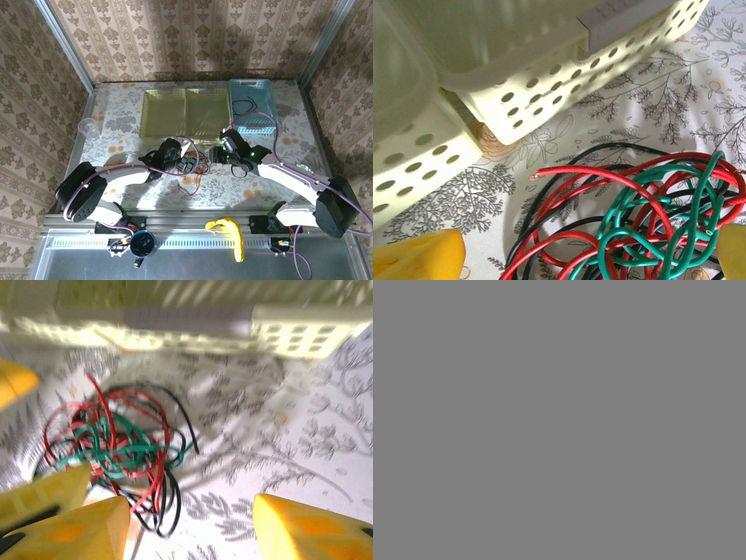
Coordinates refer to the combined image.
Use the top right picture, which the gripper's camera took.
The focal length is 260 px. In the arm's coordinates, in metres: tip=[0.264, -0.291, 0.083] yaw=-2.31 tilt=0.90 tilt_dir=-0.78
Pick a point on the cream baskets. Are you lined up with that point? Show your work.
Cream baskets: pixel (570, 86)
Spot straight below the gripper: (586, 246)
Error right in the picture ≈ -0.009 m
Error up in the picture ≈ 0.095 m
Picture right, in the arm's axes = (cos(yaw), sin(yaw)) = (cos(-2.31), sin(-2.31)) = (-0.674, -0.739)
Picture up, in the arm's axes = (-sin(yaw), cos(yaw)) = (0.739, -0.674)
Move = error right · picture right + error up · picture up = -0.009 · (-0.674, -0.739) + 0.095 · (0.739, -0.674) = (0.076, -0.057) m
Target = tip + move = (0.264, -0.291) + (0.076, -0.057) = (0.340, -0.348) m
Distance to move = √(0.076² + (-0.057)²) = 0.095 m
Lined up (within 0.02 m)? 0.095 ≥ 0.02, so no
